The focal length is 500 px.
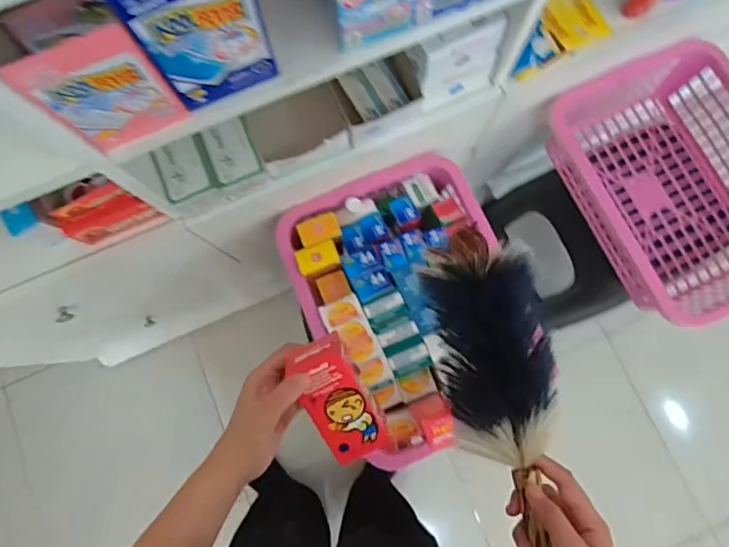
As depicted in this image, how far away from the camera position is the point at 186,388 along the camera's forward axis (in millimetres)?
1371

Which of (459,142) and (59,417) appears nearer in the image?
(459,142)

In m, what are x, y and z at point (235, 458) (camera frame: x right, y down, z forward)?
(-0.108, 0.152, 0.432)

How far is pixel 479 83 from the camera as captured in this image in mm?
699

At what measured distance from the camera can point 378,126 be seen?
657 millimetres

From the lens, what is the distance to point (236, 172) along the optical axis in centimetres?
62.0

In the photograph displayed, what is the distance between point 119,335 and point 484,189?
37.47 inches

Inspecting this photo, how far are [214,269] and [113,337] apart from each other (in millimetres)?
282

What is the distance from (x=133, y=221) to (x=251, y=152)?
185 millimetres

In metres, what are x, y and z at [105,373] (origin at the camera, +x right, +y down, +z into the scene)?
(-0.677, 0.255, 1.327)

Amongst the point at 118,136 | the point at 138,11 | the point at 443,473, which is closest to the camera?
the point at 138,11

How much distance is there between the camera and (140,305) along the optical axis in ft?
3.379

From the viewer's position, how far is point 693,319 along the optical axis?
2.510 feet

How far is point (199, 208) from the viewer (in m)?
0.669

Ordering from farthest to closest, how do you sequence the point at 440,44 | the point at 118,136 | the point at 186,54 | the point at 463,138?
the point at 463,138
the point at 440,44
the point at 118,136
the point at 186,54

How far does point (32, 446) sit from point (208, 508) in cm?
119.3

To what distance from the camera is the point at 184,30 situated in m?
0.371

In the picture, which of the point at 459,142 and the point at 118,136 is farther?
the point at 459,142

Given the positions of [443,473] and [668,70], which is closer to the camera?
[668,70]

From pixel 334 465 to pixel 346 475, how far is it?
0.118 feet

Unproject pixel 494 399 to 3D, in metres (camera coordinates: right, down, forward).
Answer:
(0.108, 0.103, 0.431)

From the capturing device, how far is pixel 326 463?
4.125 ft

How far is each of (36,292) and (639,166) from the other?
1067 mm
